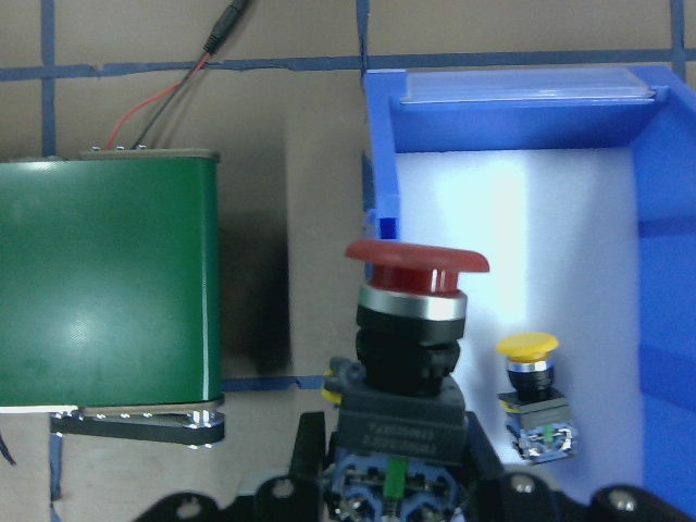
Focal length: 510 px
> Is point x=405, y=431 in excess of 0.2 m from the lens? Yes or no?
no
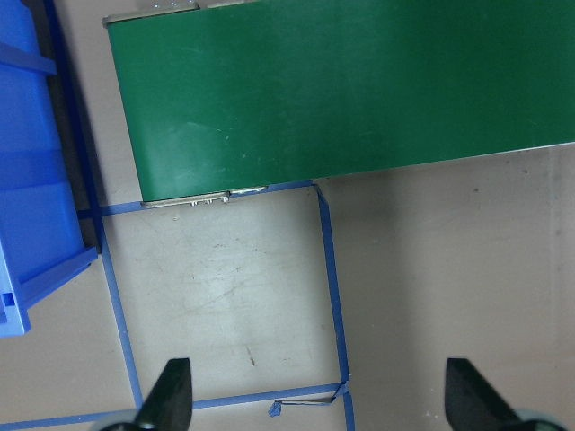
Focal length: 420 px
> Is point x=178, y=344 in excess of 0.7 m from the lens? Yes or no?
no
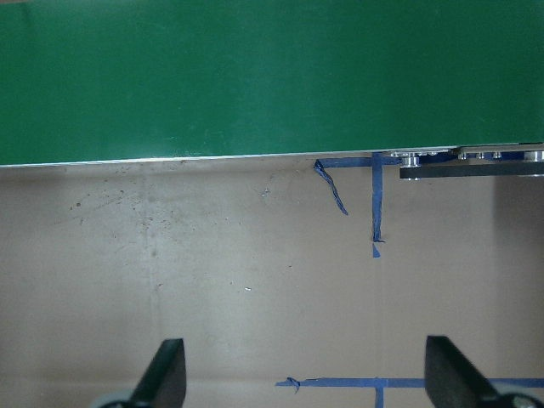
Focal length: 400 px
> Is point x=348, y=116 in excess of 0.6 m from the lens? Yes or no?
no
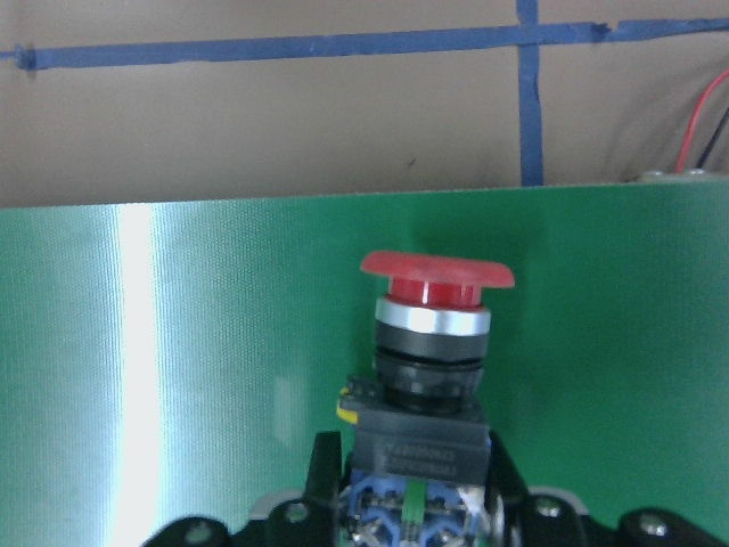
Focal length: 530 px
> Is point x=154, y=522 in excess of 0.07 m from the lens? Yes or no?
yes
